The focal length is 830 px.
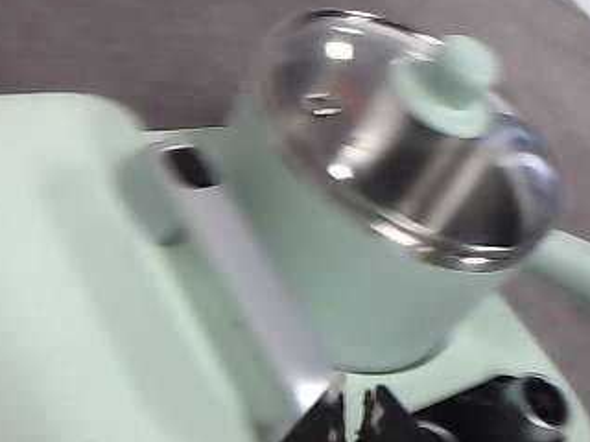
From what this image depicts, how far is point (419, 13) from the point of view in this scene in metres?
0.818

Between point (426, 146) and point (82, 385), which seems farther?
point (426, 146)

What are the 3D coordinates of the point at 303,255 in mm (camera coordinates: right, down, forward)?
(4, 14, 350)

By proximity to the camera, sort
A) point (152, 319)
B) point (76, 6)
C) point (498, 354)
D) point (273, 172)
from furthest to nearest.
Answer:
point (76, 6), point (498, 354), point (273, 172), point (152, 319)

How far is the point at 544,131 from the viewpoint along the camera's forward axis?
76.8cm

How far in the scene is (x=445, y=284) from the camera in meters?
0.346

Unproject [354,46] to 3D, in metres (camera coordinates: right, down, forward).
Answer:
(0.029, -0.083, 0.397)

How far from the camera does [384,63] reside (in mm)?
390

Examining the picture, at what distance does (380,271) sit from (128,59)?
0.985ft

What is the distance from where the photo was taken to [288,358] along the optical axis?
0.932ft

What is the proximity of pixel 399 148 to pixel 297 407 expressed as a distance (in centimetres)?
12.7

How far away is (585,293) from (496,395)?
7.2 centimetres

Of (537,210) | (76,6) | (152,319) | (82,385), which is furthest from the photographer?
(76,6)

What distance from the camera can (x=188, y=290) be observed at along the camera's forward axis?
12.91 inches

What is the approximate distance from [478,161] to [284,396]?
0.150 metres

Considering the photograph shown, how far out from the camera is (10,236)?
0.317m

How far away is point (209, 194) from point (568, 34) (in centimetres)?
76.8

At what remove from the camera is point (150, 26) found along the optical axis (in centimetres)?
60.4

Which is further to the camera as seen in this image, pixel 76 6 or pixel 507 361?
pixel 76 6

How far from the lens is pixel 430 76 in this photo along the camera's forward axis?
1.188ft

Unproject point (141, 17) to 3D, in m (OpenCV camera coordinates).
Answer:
(-0.109, -0.145, 0.606)

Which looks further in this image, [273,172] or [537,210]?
[537,210]

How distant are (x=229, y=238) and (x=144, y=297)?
4.2 centimetres
